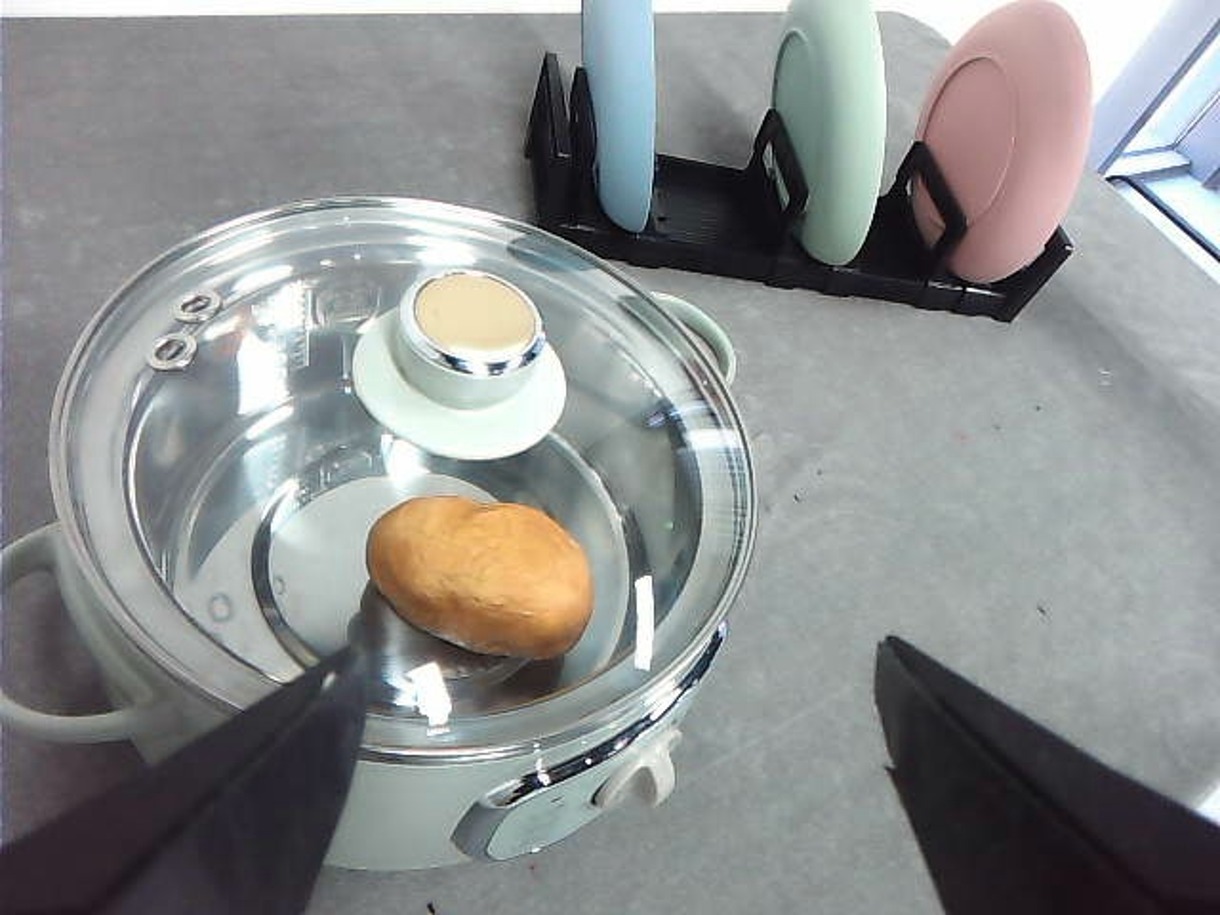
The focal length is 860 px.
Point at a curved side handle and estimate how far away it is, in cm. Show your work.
Pixel: (700, 325)
Edge pixels: (673, 296), (736, 368)
Size in the image = √((736 − 673)² + (368 − 296)²) = 96 px
Real size ≈ 4.8 cm
Distance = focal length × real size / size in the image = 860 × 4.8 / 96 = 43.0 cm
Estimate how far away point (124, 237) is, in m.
0.507
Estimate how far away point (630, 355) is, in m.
0.397
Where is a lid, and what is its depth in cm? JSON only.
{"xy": [225, 471], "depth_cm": 35.1}
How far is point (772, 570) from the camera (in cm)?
50.2
